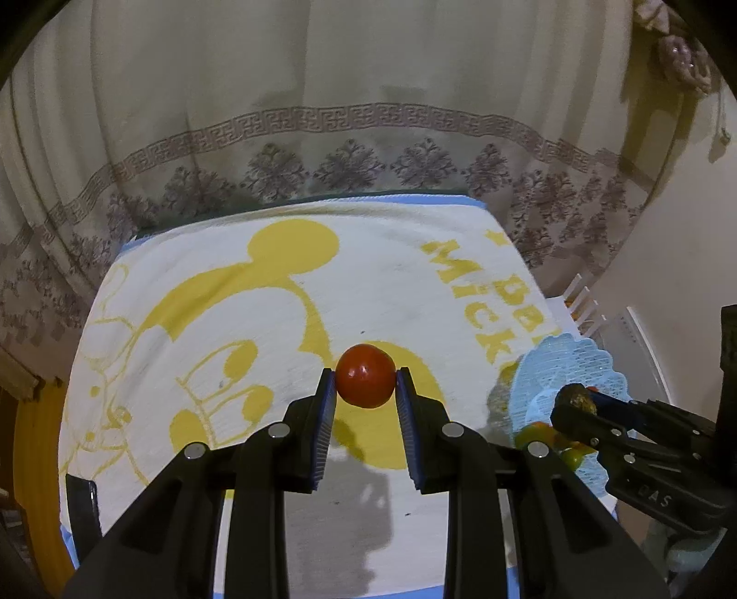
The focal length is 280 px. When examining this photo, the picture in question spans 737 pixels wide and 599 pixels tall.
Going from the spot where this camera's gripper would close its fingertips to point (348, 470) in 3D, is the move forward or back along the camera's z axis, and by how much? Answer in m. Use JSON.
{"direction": "forward", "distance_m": 0.128}

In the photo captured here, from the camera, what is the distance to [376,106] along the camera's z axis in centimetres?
41.7

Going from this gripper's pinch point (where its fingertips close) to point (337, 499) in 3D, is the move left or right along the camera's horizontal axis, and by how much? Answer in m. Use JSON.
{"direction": "left", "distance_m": 0.028}

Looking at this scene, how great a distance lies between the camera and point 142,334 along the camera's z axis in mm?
324

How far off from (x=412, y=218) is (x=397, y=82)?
0.26 m

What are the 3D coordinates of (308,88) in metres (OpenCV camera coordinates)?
(-0.095, -0.360, 0.367)

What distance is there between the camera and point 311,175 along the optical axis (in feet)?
1.70

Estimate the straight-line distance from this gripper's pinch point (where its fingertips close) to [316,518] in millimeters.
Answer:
213

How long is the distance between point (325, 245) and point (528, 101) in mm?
506

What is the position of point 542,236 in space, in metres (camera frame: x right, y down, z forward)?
(0.453, -0.170, 0.609)

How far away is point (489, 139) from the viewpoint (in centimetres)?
48.7

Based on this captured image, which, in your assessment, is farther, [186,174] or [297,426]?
[186,174]

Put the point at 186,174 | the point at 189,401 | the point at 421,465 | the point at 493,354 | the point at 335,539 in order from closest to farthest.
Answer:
the point at 421,465, the point at 335,539, the point at 189,401, the point at 493,354, the point at 186,174

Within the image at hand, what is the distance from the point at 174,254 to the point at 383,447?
0.46 meters

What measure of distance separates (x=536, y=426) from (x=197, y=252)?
1.811 feet

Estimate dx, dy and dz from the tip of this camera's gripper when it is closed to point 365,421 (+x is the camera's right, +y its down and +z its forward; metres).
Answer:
(0.001, 0.095, 0.160)

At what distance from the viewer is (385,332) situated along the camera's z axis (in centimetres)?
35.6

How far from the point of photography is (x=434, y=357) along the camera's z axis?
335mm

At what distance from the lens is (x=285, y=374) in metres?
0.32

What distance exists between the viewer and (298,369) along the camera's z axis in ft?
1.07

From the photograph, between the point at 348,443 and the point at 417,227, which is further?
the point at 417,227

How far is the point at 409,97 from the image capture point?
1.349 ft

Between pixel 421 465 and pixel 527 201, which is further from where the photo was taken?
pixel 527 201

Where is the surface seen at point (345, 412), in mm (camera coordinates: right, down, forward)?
(-22, 121, 297)

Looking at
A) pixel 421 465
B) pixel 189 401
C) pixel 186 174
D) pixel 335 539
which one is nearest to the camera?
pixel 421 465

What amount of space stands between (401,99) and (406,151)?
115mm

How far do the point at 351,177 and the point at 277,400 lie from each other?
0.44 metres
